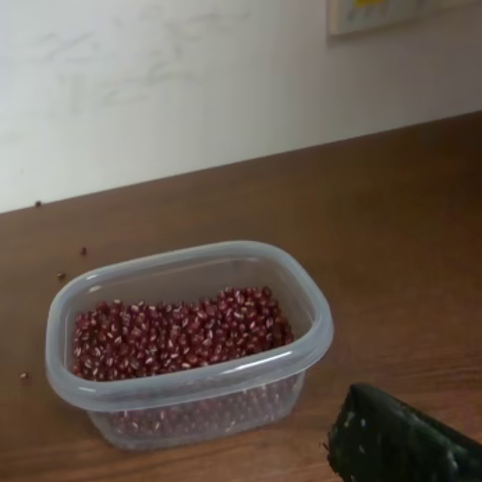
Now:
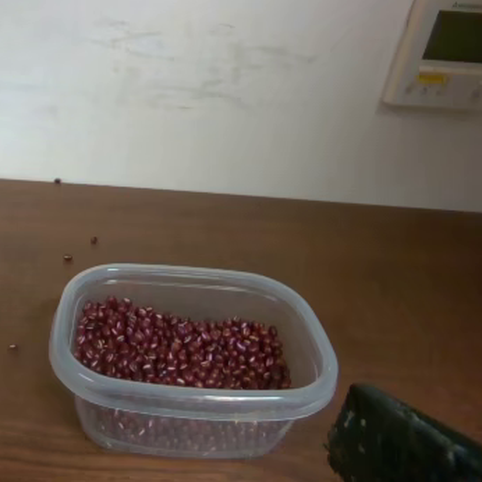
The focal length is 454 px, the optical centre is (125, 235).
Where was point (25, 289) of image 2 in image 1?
[26, 316]
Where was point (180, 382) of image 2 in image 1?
[185, 366]
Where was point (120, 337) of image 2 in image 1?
[117, 339]
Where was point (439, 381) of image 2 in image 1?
[450, 294]
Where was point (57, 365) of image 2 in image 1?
[57, 385]
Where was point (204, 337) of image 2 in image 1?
[200, 316]
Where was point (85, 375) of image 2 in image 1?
[86, 387]
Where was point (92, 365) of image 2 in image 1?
[93, 374]
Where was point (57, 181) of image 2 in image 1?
[38, 204]
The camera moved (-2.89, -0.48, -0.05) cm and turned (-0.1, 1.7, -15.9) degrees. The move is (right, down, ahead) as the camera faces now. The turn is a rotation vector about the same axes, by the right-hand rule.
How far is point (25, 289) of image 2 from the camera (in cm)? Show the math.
Same point in image 1: (26, 316)
Lens distortion: small
With the camera's turn undone = (26, 316) rotated by (0.1, -1.7, 15.9) degrees = (-7, 284)
Disparity in x = -7 − 25 = -32 px
Pixels from centre = -7 − 125 = -132 px
Depth = (focal length × move right − pixels from centre × move ahead) / disparity = (454 × (-2.89) − (-132) × (-0.05)) / (-32) = (-1312.06 − 6.6) / (-32) = -1318.66 / (-32) = 41.2 cm
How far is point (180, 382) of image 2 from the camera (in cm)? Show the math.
Same point in image 1: (185, 366)
Lens distortion: small
With the camera's turn undone = (185, 366) rotated by (0.1, -1.7, 15.9) degrees = (134, 374)
Disparity in x = 134 − 180 = -46 px
Pixels from centre = 134 − 125 = 9 px
Depth = (focal length × move right − pixels from centre × move ahead) / disparity = (454 × (-2.89) − 9 × (-0.05)) / (-46) = (-1312.06 − (-0.45)) / (-46) = -1311.61 / (-46) = 28.5 cm
